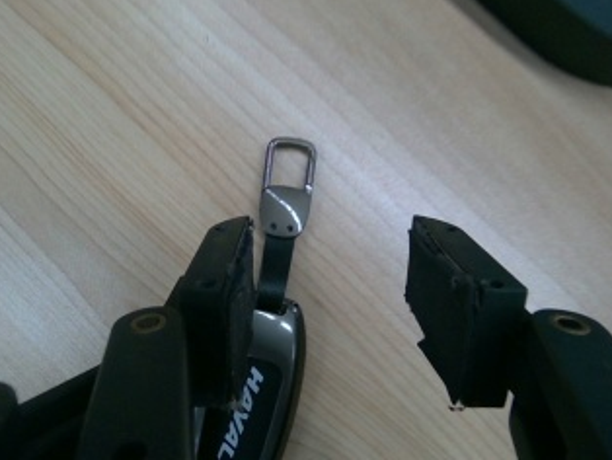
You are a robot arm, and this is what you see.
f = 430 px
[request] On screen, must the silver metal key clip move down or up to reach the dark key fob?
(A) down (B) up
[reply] A
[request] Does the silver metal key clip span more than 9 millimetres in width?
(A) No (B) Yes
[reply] B
